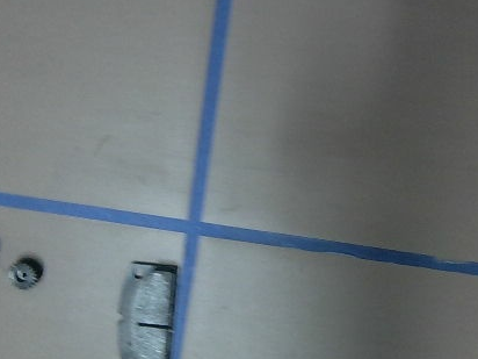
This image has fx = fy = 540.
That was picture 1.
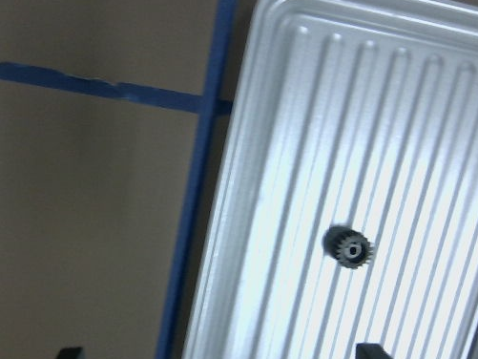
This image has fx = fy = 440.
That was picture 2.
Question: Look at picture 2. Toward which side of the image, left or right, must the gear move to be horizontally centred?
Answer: Left

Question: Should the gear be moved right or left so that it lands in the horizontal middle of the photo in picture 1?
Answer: Right

